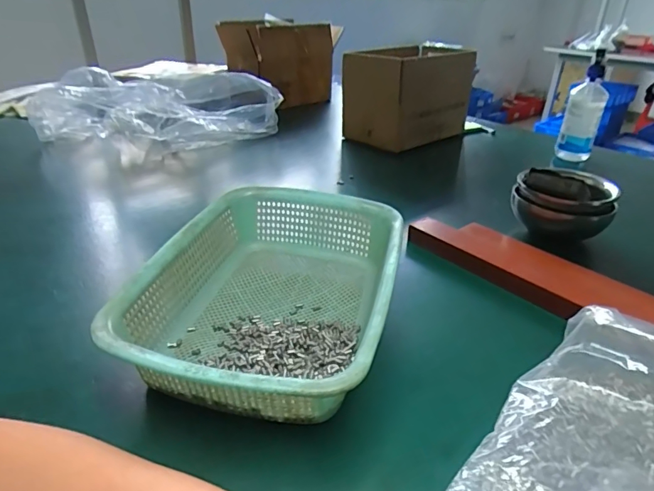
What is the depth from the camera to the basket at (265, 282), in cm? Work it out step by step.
Edge pixels: (94, 316), (386, 316)
Physical size across the view ~ 28.5 cm
Apparent size = 386 - 94 = 292 px
Focal length ~ 450 px
Depth = focal length * physical size / apparent size = 450 * 28.5 / 292 = 43.9 cm
